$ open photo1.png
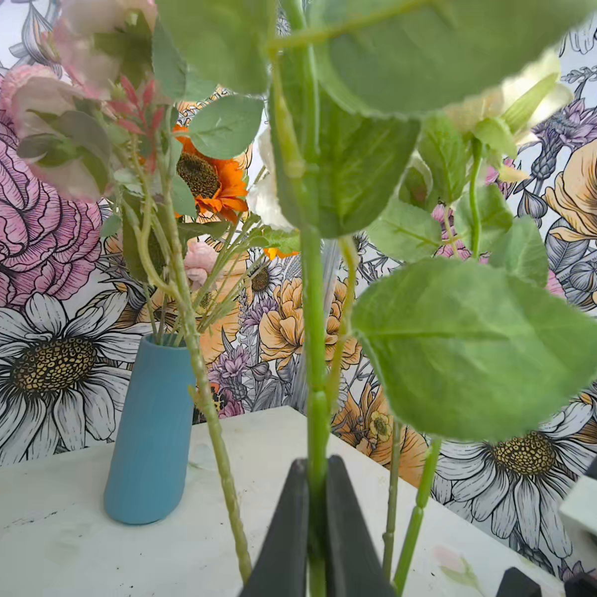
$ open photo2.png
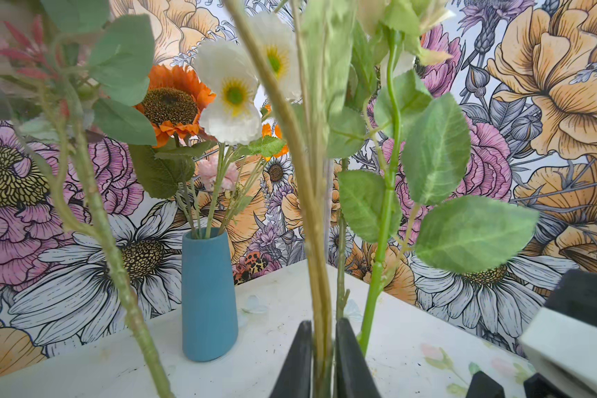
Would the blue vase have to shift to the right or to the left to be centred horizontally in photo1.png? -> right
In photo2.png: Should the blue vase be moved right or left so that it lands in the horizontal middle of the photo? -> right
